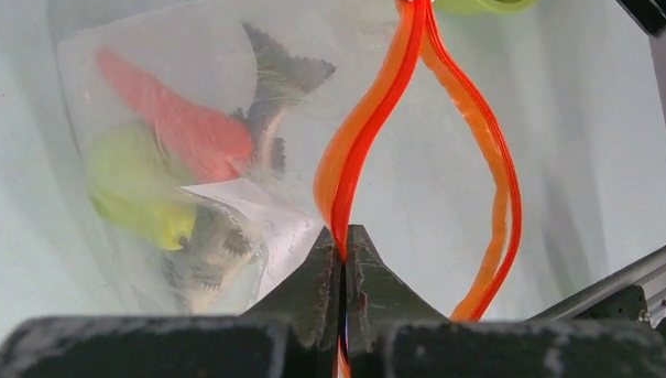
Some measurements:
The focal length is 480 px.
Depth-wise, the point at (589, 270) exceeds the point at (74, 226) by 21 centimeters.
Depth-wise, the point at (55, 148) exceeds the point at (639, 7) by 5 centimeters.
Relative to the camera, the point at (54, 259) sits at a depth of 32 centimeters.
